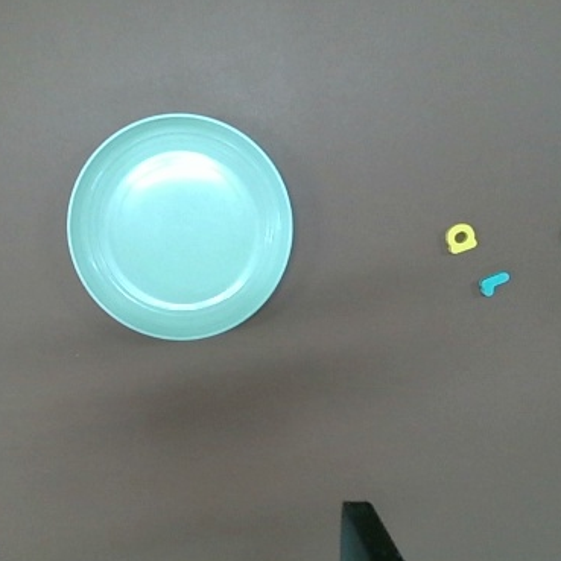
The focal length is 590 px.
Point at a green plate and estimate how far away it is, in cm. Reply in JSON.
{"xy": [180, 218], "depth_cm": 53.4}
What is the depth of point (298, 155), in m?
0.527
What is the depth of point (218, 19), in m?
0.510
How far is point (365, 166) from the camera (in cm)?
52.7
